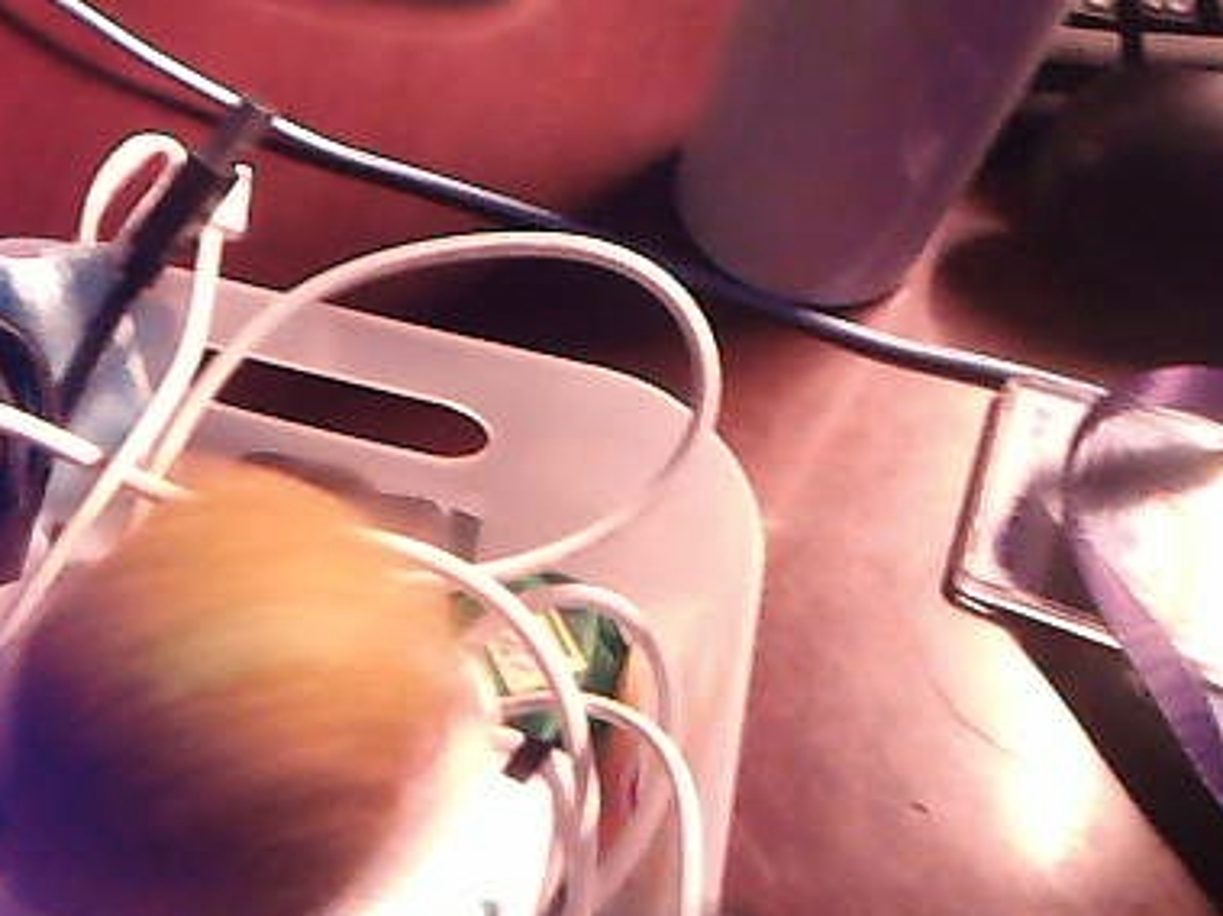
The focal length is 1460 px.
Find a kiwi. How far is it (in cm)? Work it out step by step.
Position in the image: (227, 711)
Edge pixels: (42, 605), (391, 837)
Size in pixels = √((391 - 42)² + (837 - 605)²) = 419 px
True size ≈ 5.5 cm
Distance from the camera = focal length × true size / size in pixels = 1460 × 5.5 / 419 = 19.2 cm
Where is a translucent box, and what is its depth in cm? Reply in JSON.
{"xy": [705, 656], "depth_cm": 22.1}
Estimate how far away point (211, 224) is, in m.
0.243
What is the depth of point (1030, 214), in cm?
35.6
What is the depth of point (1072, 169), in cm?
34.2
